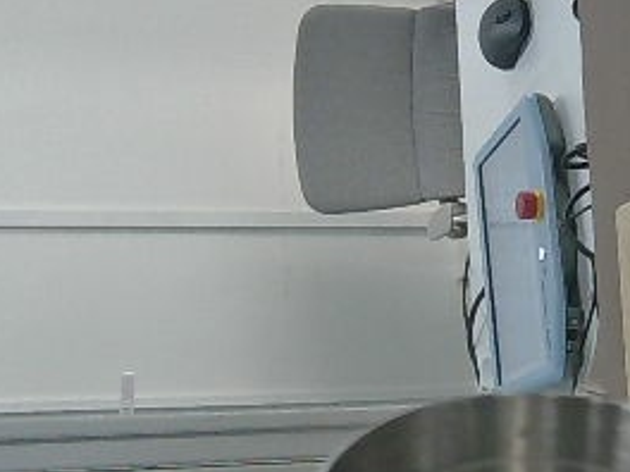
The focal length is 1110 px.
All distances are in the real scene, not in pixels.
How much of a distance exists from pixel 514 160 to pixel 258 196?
150.9 cm

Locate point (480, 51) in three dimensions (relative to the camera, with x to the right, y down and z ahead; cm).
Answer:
(18.7, -20.9, 125.0)

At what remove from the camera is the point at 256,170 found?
2.619 meters

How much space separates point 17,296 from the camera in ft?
8.237

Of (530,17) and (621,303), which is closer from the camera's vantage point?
(621,303)

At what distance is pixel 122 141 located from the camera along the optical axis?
102.12 inches

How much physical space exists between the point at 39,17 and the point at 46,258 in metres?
0.552

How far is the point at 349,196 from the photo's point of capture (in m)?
2.195

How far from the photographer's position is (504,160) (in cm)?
117.3

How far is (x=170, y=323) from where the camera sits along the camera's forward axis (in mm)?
2540

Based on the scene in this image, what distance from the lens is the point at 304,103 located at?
7.332ft

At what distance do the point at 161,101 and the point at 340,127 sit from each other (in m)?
0.573

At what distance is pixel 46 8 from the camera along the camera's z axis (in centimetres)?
262.5

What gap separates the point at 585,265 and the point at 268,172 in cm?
166.5

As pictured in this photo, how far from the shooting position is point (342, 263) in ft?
8.554

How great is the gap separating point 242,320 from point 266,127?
45.7cm

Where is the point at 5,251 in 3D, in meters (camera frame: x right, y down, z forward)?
(-0.670, 0.036, 2.523)

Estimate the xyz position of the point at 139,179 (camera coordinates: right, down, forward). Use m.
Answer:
(-0.393, -0.126, 2.583)

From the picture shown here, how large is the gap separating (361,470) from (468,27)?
1283 millimetres
